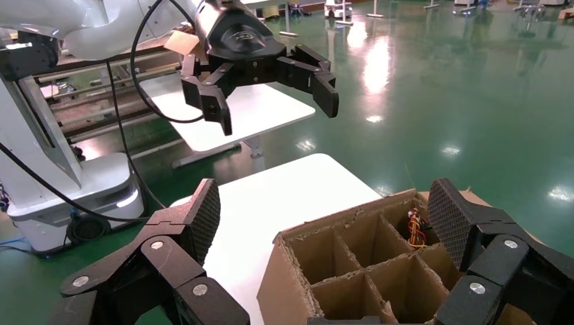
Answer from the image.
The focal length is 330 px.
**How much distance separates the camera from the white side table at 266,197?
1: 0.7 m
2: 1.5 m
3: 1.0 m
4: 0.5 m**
3

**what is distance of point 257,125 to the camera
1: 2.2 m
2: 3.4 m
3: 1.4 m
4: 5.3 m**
3

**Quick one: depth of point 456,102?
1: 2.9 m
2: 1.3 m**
1

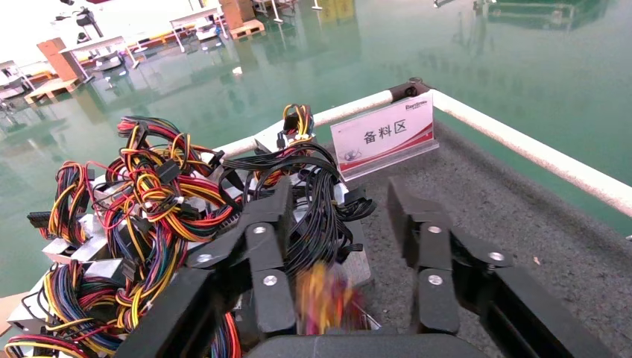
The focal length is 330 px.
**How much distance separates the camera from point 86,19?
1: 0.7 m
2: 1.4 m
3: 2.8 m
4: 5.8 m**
4

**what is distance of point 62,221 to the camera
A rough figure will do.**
0.4 m

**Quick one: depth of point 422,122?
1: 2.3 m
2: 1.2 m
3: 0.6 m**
3

